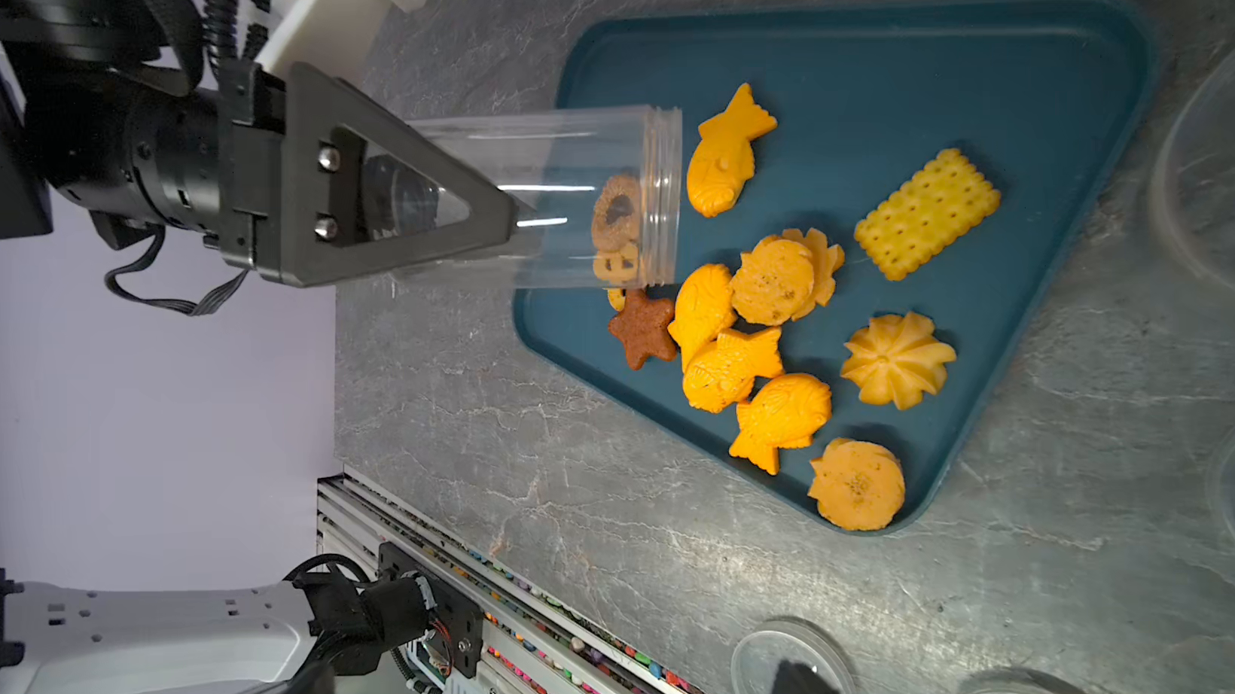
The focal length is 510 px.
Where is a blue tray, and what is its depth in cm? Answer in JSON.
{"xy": [1023, 81], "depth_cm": 20.9}
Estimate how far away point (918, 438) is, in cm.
24.1
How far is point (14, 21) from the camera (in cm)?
16.1
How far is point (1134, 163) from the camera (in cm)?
19.1
